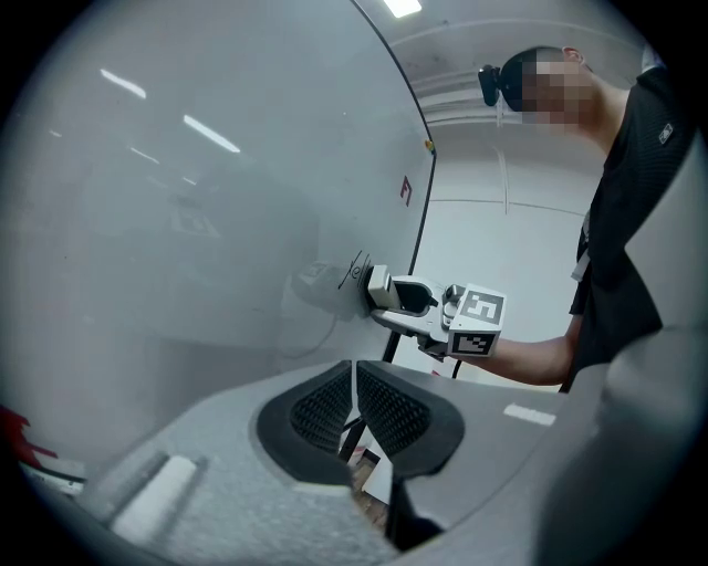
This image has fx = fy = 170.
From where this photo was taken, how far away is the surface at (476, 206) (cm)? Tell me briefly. The camera is separated from the surface at (476, 206) by 111.4cm.
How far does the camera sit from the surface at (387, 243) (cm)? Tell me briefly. From the lens, the surface at (387, 243) is about 32.1cm away.
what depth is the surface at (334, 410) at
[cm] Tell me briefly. The depth of the surface at (334, 410) is 8.0cm.
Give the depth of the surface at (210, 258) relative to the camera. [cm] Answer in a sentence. The estimated depth of the surface at (210, 258) from the camera is 11.2cm.
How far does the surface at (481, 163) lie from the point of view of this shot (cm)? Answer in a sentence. The distance between the lens and the surface at (481, 163) is 113.8cm.
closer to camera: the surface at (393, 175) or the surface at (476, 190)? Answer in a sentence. Between the surface at (476, 190) and the surface at (393, 175), the nearer to the camera turns out to be the surface at (393, 175).
